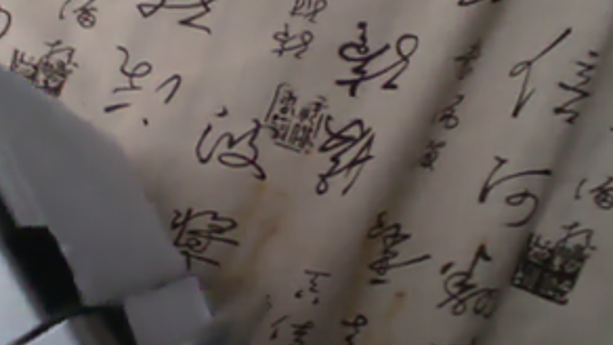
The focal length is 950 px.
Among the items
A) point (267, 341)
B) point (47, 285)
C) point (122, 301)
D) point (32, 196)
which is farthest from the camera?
point (267, 341)

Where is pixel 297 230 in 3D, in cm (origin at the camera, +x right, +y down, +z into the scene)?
(-0.5, 3.0, 48.7)

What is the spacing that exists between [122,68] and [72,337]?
29.2cm

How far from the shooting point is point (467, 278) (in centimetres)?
48.3

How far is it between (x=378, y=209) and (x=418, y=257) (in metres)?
0.03

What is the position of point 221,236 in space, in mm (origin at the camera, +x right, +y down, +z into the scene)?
(-44, 33, 489)

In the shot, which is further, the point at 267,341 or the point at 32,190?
the point at 267,341

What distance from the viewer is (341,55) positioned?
49.6cm

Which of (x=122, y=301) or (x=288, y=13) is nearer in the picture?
(x=122, y=301)

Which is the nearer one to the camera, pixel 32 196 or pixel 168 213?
pixel 32 196

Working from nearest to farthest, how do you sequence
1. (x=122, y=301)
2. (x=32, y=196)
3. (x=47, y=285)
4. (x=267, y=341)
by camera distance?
(x=47, y=285), (x=32, y=196), (x=122, y=301), (x=267, y=341)

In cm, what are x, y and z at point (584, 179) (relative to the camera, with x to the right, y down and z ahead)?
(14.1, 0.4, 49.1)

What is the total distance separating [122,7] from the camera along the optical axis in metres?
0.50

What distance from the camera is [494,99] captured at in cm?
49.2

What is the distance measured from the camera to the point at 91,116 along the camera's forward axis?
0.49 m

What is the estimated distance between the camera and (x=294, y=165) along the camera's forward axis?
0.49 metres

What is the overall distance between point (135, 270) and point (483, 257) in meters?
0.22

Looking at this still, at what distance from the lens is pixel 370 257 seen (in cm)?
48.6

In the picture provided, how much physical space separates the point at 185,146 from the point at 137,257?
161mm

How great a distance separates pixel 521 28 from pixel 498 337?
0.16m

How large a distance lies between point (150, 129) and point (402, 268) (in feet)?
0.49

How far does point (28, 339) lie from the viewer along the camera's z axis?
222 millimetres

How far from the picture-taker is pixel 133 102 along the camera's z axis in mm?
495
